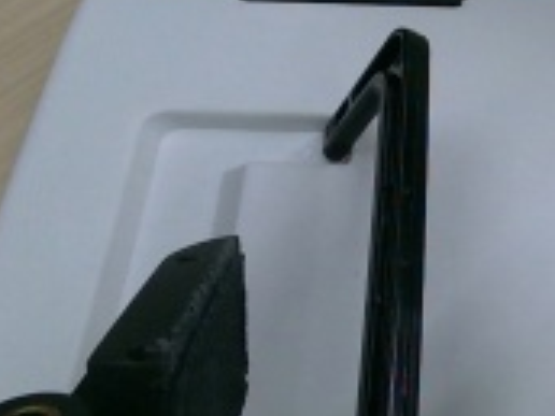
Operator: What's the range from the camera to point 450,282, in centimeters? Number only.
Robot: 17.0
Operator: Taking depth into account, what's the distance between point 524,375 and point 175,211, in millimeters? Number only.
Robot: 101
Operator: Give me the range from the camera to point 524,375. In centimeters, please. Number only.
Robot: 15.6
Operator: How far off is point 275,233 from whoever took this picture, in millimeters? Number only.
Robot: 182
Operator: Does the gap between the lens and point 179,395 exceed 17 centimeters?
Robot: No
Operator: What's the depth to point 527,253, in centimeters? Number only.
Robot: 17.0
